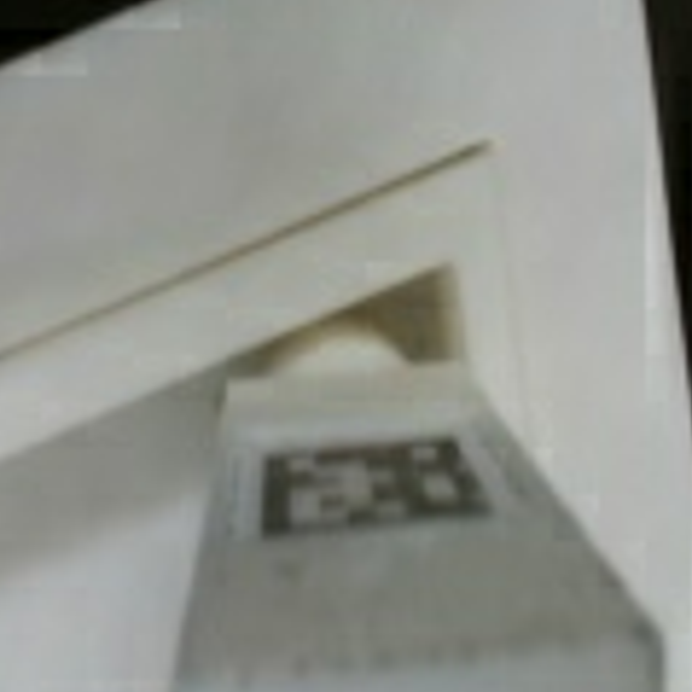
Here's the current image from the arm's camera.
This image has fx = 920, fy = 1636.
<question>depth of the surface at x=508, y=264</question>
<answer>Its depth is about 11.7 centimetres.</answer>
<question>What is the distance between the camera and the surface at x=671, y=305?</question>
<answer>It's roughly 11.9 centimetres from the lens.</answer>
<question>Can you tell if the surface at x=636, y=537 is more than 30 centimetres away from the camera?</question>
<answer>nope</answer>
<question>depth from camera for the surface at x=113, y=375</question>
<answer>That's 11.9 centimetres.</answer>
<question>Estimate the distance from the camera to the surface at x=188, y=270.</question>
<answer>The depth is 11.8 centimetres.</answer>
<question>From this vantage point, how far off is the surface at x=671, y=322?</question>
<answer>Somewhere near 11.9 centimetres.</answer>
<question>Range to the surface at x=439, y=154?</question>
<answer>That's 11.7 centimetres.</answer>
<question>If you measured straight from the surface at x=671, y=305 to the surface at x=439, y=154 with a ruler, what would you get?</question>
<answer>Just about 3.2 centimetres.</answer>
